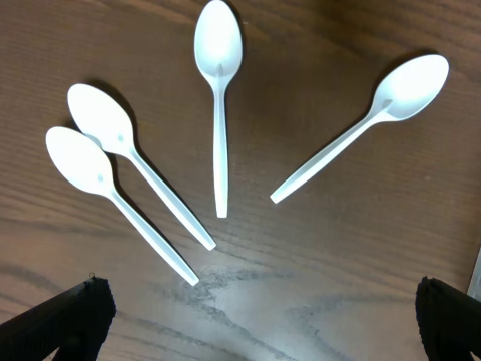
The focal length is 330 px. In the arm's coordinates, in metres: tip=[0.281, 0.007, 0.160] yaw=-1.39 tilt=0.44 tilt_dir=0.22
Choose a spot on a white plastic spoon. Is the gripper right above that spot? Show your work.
White plastic spoon: at (218, 38)
Spot straight below the gripper: (262, 219)
Error right in the picture ≈ -0.035 m
Error up in the picture ≈ 0.143 m
Picture right, in the arm's axes = (cos(yaw), sin(yaw)) = (cos(-1.39), sin(-1.39)) = (0.180, -0.984)
Picture up, in the arm's axes = (-sin(yaw), cos(yaw)) = (0.984, 0.180)
Move = error right · picture right + error up · picture up = -0.035 · (0.180, -0.984) + 0.143 · (0.984, 0.180) = (0.134, 0.060) m
Goal = tip + move = (0.281, 0.007) + (0.134, 0.060) = (0.415, 0.067) m
Distance to move = √(0.134² + 0.060²) = 0.147 m
Lined up (within 0.02 m)? 0.147 ≥ 0.02, so no
